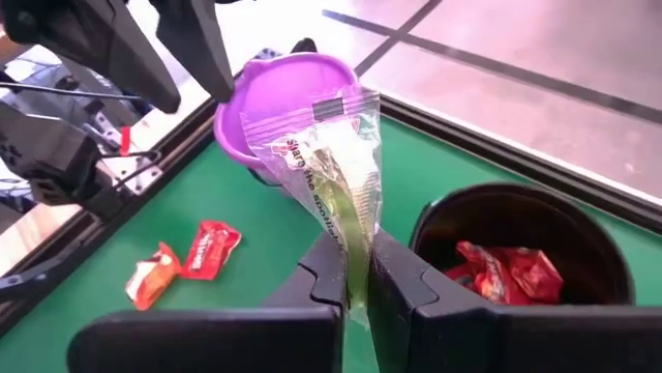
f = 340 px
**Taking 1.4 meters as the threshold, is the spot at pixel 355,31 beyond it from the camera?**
yes

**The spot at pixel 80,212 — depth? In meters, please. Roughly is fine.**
Approximately 0.52 meters.

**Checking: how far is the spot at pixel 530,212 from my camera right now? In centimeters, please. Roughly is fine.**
Roughly 29 centimeters from the viewpoint.

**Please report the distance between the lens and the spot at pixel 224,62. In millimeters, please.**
159 millimeters.

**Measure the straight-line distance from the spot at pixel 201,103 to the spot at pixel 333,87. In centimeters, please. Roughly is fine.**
About 32 centimeters, straight-line.

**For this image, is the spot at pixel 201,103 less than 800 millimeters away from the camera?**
yes

